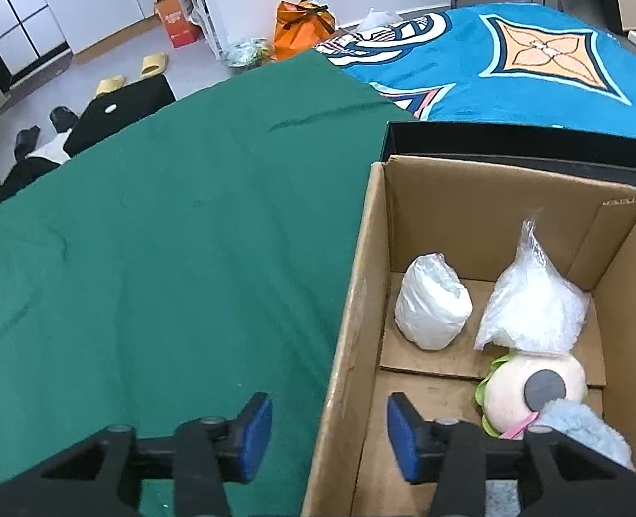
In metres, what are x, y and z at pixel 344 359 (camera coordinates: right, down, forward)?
(0.009, 0.033, 0.138)

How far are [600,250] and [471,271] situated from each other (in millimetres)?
76

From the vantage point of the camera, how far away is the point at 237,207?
13.43 inches

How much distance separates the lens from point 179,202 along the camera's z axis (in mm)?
362

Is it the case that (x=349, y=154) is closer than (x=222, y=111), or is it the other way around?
(x=349, y=154)

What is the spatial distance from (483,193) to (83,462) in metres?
0.19

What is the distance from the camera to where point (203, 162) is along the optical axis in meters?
0.39

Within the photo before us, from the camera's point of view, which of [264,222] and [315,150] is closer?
[264,222]

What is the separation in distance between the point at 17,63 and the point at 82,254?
9.057ft

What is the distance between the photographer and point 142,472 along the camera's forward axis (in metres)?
0.08

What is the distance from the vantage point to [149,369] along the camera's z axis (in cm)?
26.7

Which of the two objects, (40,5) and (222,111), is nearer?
(222,111)

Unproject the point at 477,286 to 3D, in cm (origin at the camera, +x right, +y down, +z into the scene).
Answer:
(9.2, 1.5, 23.4)

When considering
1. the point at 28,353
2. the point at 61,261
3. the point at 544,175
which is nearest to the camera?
the point at 544,175

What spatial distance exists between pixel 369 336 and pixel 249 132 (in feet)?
0.94

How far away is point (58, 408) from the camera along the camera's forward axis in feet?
0.86

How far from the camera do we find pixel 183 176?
38.3cm

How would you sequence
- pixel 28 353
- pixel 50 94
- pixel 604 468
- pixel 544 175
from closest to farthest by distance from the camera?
pixel 604 468, pixel 544 175, pixel 28 353, pixel 50 94

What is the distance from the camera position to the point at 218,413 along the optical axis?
0.24 m

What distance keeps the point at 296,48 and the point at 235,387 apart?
1.10 meters

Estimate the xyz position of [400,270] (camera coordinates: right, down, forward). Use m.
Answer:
(0.047, 0.006, 0.244)

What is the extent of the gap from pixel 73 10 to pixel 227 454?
2467 mm

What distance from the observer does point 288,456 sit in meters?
0.21
